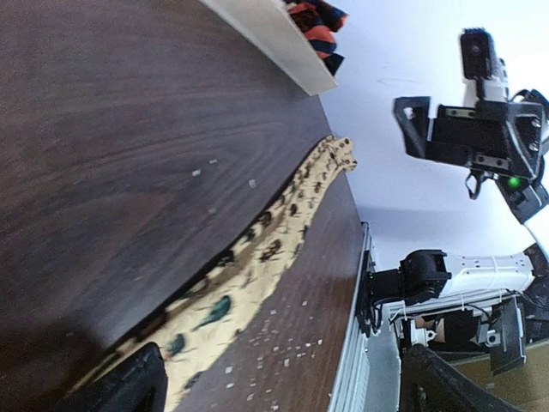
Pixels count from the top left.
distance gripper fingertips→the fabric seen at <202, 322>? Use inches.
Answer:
2.3 inches from the fingertips.
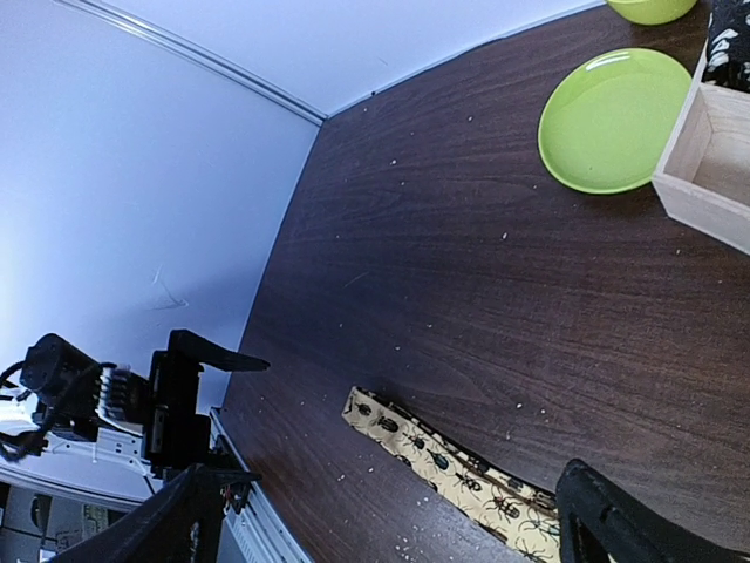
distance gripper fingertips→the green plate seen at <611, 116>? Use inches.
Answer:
13.1 inches from the fingertips.
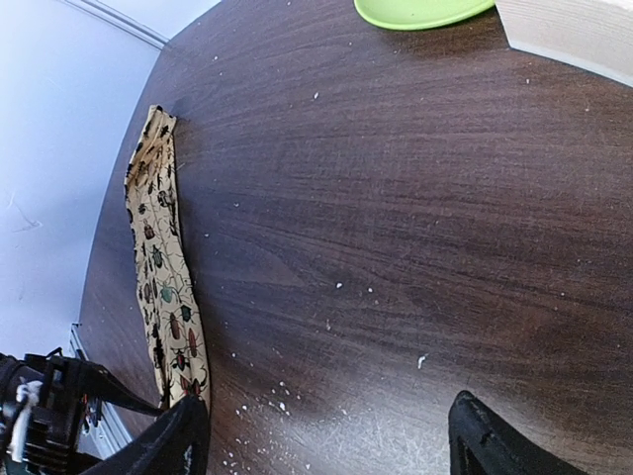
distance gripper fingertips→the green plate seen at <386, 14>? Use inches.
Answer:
10.1 inches from the fingertips.
